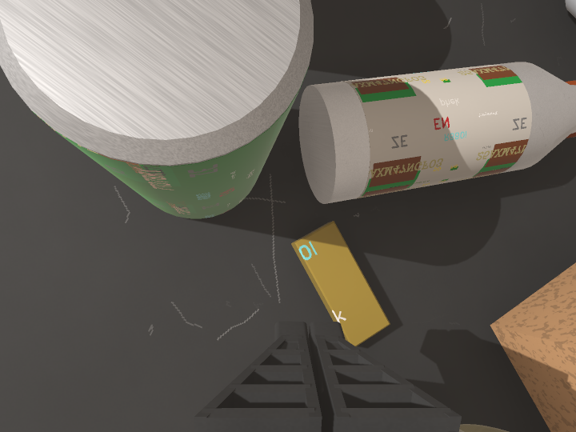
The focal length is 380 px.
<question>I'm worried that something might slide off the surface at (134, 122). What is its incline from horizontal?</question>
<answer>0°.</answer>
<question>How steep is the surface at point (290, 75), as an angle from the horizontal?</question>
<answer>44°.</answer>
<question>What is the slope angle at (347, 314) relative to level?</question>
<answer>0°.</answer>
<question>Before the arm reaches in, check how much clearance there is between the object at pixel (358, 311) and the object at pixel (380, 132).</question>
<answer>0.012 metres.</answer>
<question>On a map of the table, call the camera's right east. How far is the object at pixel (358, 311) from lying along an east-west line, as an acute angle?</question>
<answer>61°.</answer>
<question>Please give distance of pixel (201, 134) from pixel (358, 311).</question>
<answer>0.141 metres.</answer>
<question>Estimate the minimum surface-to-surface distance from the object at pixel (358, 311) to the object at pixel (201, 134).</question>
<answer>0.034 metres.</answer>
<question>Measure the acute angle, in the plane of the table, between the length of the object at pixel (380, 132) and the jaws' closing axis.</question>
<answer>12°.</answer>
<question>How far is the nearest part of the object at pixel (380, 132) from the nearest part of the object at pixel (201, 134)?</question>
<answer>0.022 metres.</answer>
